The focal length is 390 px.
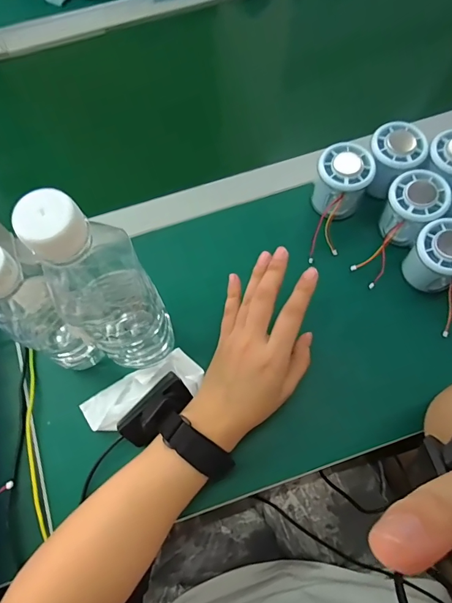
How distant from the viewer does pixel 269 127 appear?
1657 mm

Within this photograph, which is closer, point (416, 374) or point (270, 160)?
point (416, 374)

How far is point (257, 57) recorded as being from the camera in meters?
1.479

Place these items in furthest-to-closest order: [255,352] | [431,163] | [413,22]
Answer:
[413,22] > [431,163] > [255,352]

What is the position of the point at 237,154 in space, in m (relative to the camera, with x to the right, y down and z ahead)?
(0.051, -0.641, 1.797)

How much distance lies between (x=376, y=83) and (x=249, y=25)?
47.2 centimetres

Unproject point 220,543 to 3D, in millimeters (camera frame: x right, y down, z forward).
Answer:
(-6, 299, 457)

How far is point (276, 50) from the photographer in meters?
1.427

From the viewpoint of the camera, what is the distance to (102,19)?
0.605m

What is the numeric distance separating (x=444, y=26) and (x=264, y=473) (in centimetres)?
138.5

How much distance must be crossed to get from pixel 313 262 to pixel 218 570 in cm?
37.7

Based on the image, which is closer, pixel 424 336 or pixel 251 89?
pixel 424 336

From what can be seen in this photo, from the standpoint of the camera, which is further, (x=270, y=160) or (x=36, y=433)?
(x=270, y=160)

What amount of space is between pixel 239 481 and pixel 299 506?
0.500 feet

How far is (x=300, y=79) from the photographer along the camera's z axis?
4.844ft

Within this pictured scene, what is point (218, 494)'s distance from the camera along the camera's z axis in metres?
0.324

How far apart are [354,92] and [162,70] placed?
0.773 metres

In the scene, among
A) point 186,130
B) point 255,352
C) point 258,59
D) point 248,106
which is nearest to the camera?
point 255,352

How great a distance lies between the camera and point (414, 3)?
1.150 metres

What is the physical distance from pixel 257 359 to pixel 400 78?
140.0cm

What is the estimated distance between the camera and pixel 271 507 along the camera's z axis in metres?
0.451

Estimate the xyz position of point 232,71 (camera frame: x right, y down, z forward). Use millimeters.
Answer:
(26, -871, 1578)

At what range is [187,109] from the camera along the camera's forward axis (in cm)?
175.3
